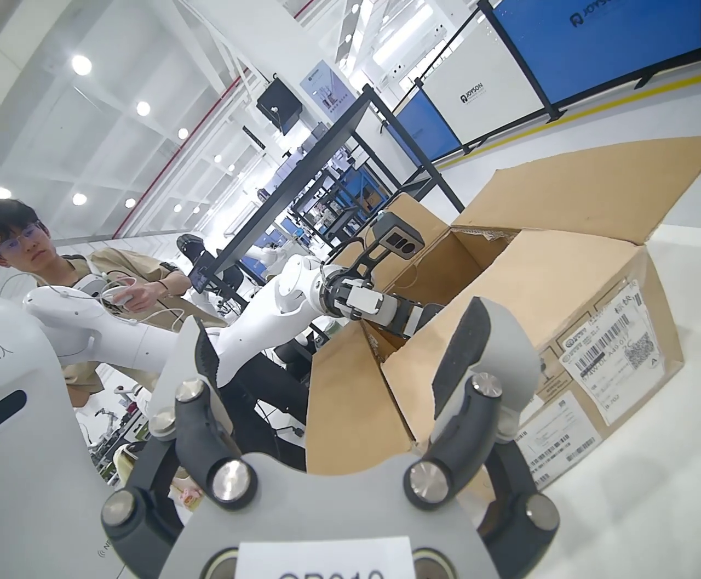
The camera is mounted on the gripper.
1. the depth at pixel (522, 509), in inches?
2.5 inches
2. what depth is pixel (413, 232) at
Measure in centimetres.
34.1 centimetres
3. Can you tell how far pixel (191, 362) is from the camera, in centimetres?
8.9 centimetres
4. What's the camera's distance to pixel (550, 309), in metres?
0.209 metres
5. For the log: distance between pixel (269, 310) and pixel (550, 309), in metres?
0.394 metres
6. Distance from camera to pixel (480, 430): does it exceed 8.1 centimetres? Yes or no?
no
